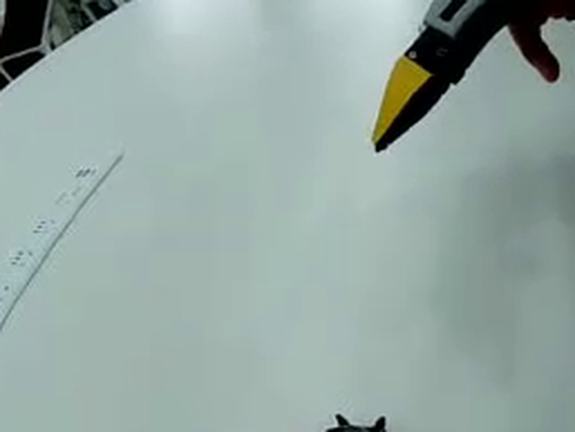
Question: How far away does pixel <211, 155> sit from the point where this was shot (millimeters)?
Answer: 462 millimeters

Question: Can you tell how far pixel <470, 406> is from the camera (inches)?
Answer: 8.6 inches

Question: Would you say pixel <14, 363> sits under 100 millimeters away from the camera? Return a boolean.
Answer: false

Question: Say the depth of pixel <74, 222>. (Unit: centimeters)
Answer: 42.8 centimeters

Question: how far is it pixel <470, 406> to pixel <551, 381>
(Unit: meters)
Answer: 0.050 meters

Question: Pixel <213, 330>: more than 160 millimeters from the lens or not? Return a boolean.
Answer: true

